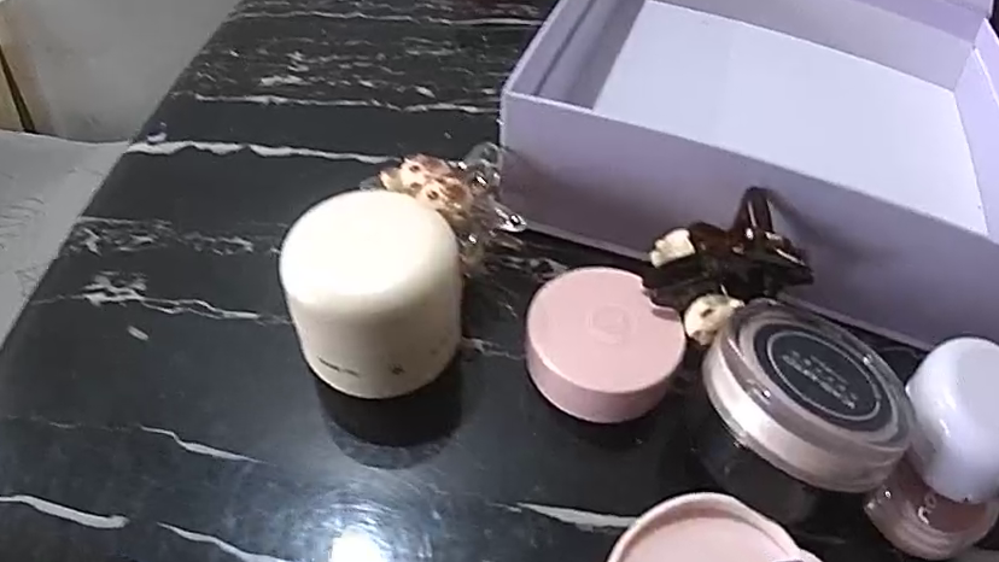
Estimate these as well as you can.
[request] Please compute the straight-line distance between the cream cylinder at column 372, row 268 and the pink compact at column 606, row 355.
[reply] 0.074 m
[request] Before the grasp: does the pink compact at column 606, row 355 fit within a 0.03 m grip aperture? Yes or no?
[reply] no
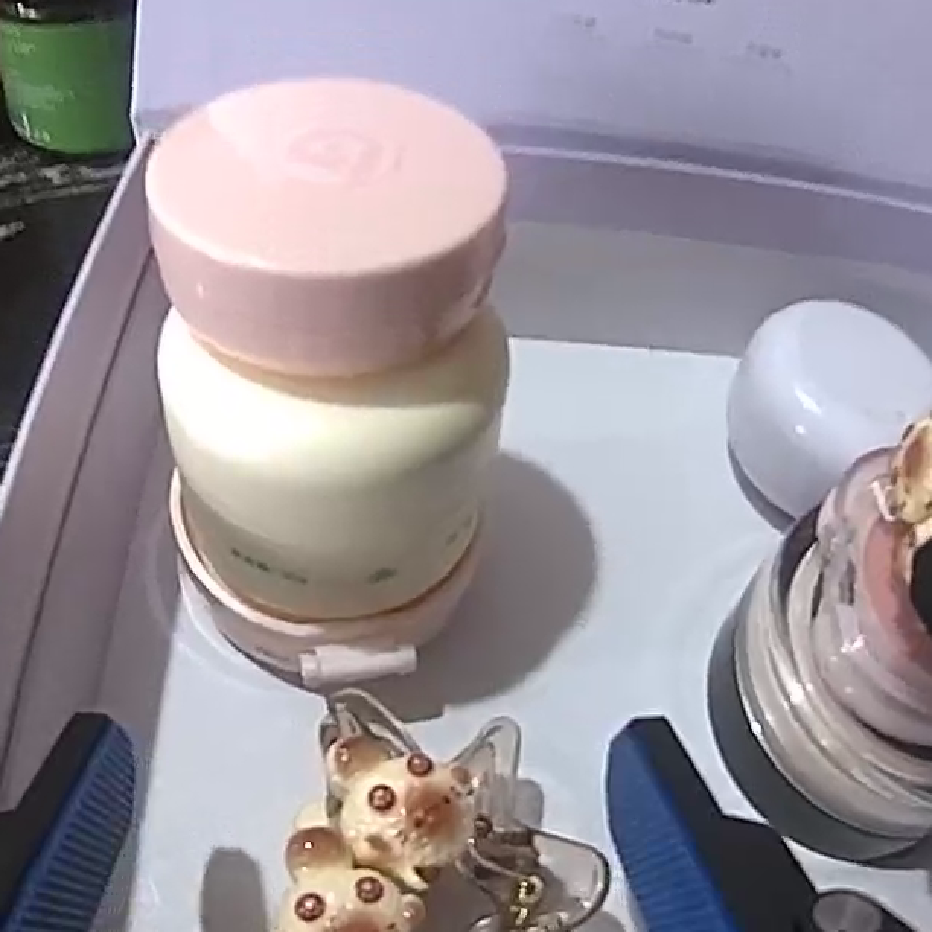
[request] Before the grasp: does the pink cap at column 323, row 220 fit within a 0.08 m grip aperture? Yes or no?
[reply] yes
